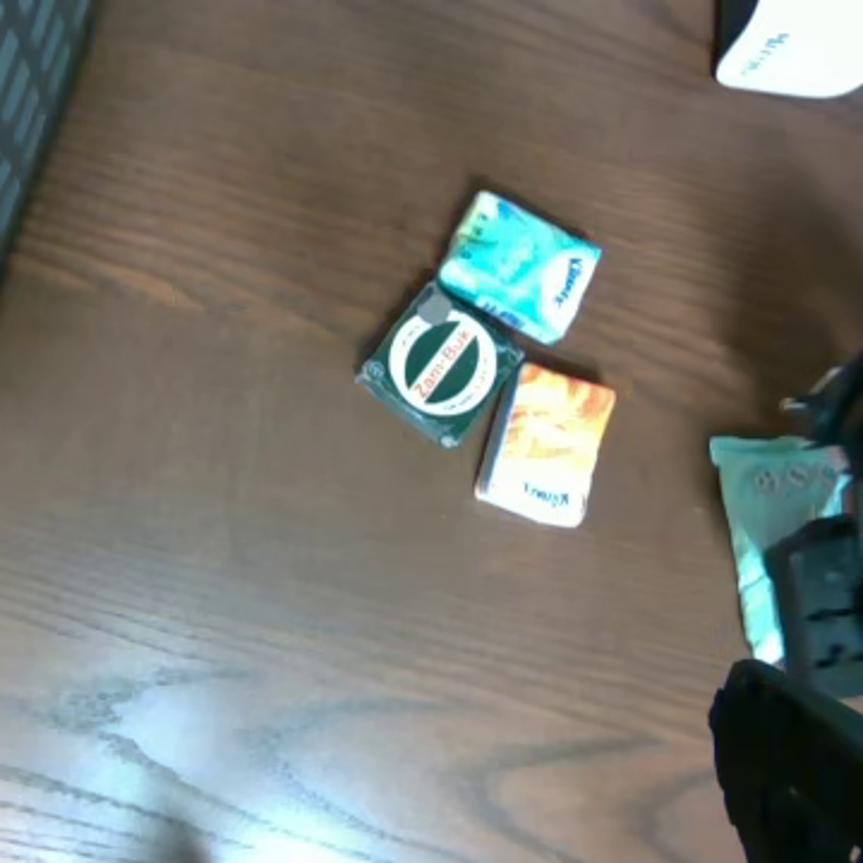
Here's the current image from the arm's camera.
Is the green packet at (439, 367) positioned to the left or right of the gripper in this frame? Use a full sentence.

Relative to the end effector, the green packet at (439, 367) falls on the right.

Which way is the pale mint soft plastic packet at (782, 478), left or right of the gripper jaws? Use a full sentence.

Relative to the end effector, the pale mint soft plastic packet at (782, 478) falls on the right.

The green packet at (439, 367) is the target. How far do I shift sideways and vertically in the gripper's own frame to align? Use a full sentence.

Aligning the claw with the green packet at (439, 367) in the gripper frame takes 0.055 metres to the right and 0.074 metres down.

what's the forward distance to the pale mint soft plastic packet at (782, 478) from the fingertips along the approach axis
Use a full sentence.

Measured along the approach axis, the fingertips are short of the pale mint soft plastic packet at (782, 478) by 0.295 metres.

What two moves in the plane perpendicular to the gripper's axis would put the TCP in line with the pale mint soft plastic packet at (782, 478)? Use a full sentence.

The in-plane displacement from the gripper axis to the pale mint soft plastic packet at (782, 478) amounts to 0.244 metres to the right and 0.134 metres down.

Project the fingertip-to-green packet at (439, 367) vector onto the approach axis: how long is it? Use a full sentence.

The remaining forward travel before the fingers are even with the green packet at (439, 367) is 0.303 metres.

